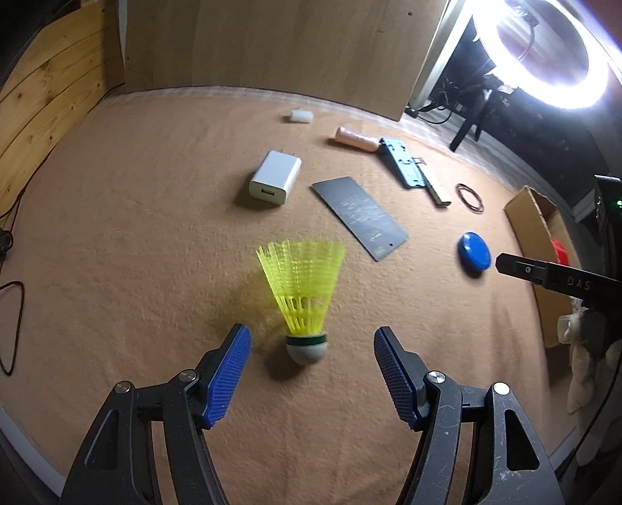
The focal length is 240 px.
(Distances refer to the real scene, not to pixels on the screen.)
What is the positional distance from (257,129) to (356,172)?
0.134 m

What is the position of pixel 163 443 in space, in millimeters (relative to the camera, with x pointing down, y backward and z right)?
(127, -109, -106)

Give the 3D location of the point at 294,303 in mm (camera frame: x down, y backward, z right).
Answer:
(23, -145, -11)

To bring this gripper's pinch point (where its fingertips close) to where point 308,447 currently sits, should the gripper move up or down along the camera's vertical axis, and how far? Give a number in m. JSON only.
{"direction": "down", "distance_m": 0.092}

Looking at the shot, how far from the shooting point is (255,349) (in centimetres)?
15.7

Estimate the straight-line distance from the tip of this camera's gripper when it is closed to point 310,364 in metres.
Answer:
0.035

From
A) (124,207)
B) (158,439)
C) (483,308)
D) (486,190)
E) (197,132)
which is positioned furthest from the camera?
(486,190)

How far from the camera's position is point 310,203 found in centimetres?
22.0

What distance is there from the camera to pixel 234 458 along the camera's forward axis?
0.118 m

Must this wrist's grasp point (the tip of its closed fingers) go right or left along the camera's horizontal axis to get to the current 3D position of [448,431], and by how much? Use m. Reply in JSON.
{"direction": "right", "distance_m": 0.037}

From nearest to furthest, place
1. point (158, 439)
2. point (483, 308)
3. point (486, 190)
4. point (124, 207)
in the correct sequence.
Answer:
point (158, 439), point (124, 207), point (483, 308), point (486, 190)

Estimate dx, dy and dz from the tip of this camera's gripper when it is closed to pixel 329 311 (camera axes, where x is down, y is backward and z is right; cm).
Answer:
(0.0, -4.9, 1.3)

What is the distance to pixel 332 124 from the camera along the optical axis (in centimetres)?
29.2

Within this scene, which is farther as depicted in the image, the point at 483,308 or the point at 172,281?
the point at 483,308

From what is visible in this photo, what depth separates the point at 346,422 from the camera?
0.144 meters

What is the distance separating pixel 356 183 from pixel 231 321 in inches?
7.27

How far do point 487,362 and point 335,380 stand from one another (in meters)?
0.169

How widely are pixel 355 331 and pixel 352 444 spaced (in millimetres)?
89

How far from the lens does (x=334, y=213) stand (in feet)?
0.724

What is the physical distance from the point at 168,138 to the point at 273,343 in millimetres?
273

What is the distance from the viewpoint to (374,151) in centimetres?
27.9

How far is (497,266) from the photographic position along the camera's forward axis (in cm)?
17.6

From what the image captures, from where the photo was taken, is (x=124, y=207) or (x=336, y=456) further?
(x=124, y=207)

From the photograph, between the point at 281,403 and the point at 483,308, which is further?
the point at 483,308

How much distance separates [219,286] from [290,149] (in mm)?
174

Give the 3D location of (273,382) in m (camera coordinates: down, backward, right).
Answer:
(0.080, -0.149, -0.027)

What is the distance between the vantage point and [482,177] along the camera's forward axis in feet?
1.097
